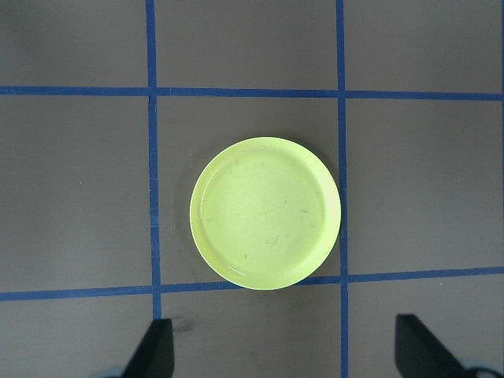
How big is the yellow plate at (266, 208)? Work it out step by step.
True size ≈ 18.5 cm
Edges: (211, 267), (318, 159)
Size in the image = √((318 − 211)² + (267 − 159)²) = 152 px
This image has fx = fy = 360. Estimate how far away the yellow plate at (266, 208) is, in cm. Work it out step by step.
Depth = focal length × true size ÷ size in the image = 360 × 18.5 ÷ 152 = 43.8 cm
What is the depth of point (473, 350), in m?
0.503
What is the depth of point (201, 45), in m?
0.440
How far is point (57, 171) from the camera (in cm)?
42.3
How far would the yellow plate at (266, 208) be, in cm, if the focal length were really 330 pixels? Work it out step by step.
Depth = focal length × true size ÷ size in the image = 330 × 18.5 ÷ 152 = 40.2 cm
